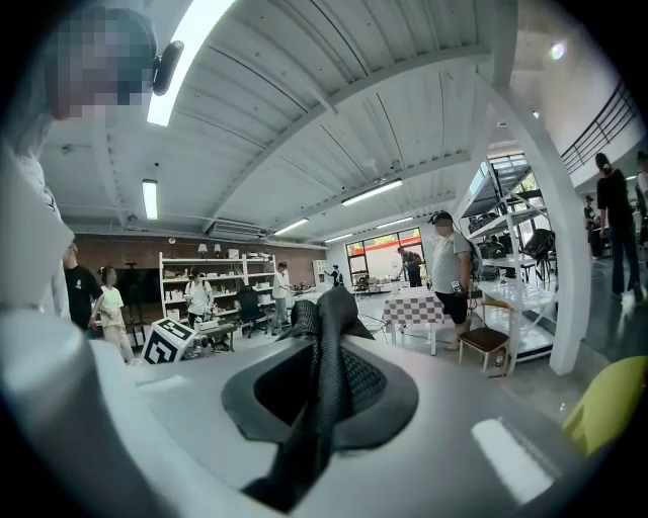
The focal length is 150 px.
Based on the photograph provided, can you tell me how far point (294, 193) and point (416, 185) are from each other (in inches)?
102.18

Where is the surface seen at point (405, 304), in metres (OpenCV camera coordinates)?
(0.931, 0.509, 1.592)

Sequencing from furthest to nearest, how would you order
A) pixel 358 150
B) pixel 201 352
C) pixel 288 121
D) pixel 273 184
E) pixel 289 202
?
pixel 289 202 > pixel 273 184 > pixel 358 150 > pixel 288 121 > pixel 201 352

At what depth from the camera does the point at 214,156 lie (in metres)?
1.428

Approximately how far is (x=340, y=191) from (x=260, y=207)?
1700 millimetres

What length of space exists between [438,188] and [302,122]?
3.378 metres

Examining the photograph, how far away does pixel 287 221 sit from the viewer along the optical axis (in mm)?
3794

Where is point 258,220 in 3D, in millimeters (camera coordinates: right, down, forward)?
(-1618, -982, 3513)

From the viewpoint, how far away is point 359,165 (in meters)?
2.155

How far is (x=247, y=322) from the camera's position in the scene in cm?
312.3

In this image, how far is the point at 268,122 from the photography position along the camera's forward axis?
1.218m

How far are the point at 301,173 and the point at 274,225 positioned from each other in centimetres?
206.3

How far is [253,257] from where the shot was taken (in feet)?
12.525

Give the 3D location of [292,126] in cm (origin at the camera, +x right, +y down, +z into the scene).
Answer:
(-34.3, -141.5, 129.6)

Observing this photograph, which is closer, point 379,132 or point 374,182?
point 379,132

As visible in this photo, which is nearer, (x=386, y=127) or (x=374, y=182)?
(x=386, y=127)

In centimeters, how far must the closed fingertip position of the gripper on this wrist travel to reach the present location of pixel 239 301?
371.1

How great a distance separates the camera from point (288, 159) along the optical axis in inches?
72.41

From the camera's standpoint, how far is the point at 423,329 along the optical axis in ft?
6.761

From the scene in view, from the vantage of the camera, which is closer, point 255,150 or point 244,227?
point 255,150

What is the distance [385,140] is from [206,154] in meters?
2.296

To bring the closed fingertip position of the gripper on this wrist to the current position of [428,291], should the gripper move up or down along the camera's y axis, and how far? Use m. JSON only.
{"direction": "down", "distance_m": 0.343}

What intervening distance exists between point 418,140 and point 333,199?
189.7cm

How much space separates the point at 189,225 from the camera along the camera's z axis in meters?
2.850

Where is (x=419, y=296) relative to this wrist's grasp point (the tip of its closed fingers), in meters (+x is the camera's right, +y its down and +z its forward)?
(1.079, 0.366, 1.420)

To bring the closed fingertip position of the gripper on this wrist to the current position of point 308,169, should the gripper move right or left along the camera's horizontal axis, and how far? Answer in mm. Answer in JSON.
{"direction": "left", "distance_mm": 239}

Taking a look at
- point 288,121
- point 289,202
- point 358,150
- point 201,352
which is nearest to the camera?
point 201,352
